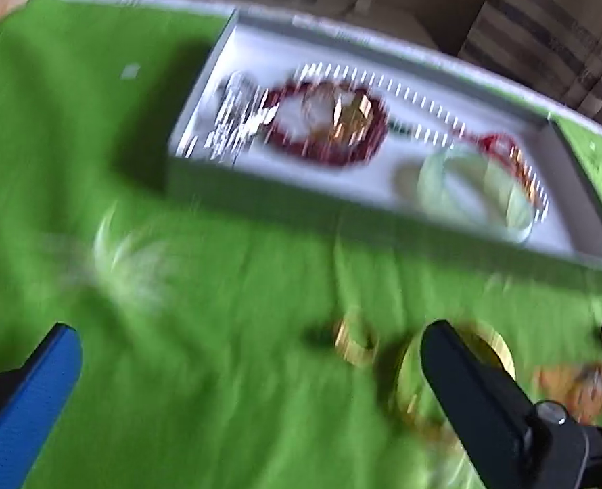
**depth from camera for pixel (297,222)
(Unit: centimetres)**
18.8 cm

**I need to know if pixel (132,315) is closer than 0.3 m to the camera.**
yes

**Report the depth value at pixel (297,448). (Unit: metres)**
0.136 m

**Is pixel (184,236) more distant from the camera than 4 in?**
yes

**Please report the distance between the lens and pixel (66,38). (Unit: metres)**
0.244 m

